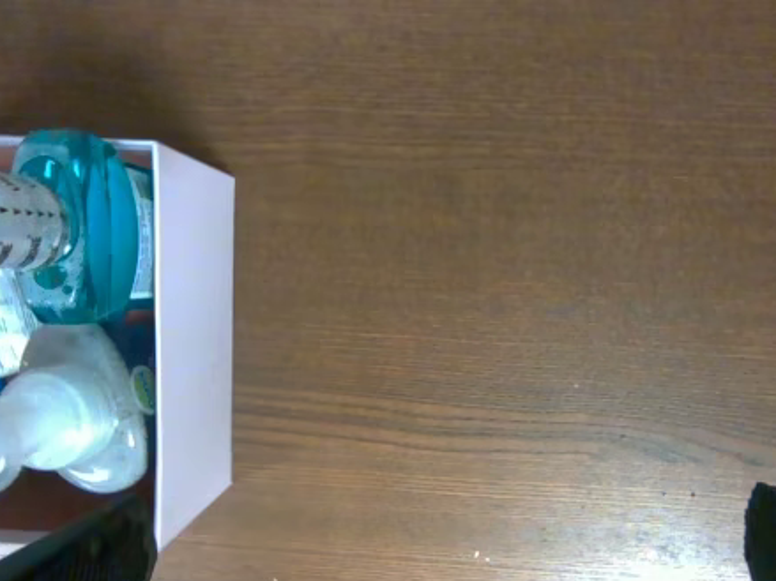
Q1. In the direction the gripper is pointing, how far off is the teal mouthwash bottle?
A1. I'd say 127 mm.

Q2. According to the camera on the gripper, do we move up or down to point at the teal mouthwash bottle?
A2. Go up.

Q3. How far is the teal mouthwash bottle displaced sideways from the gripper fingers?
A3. For the teal mouthwash bottle: 135 mm to the left.

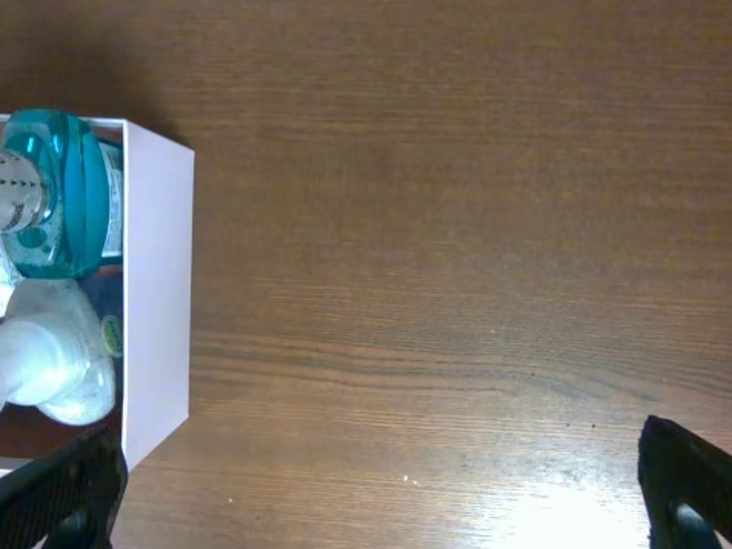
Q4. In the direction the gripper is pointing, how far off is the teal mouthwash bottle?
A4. I'd say 125 mm.

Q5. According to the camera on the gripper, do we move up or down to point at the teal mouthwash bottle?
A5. Go up.

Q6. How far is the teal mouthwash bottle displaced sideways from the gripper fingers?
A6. For the teal mouthwash bottle: 135 mm to the left.

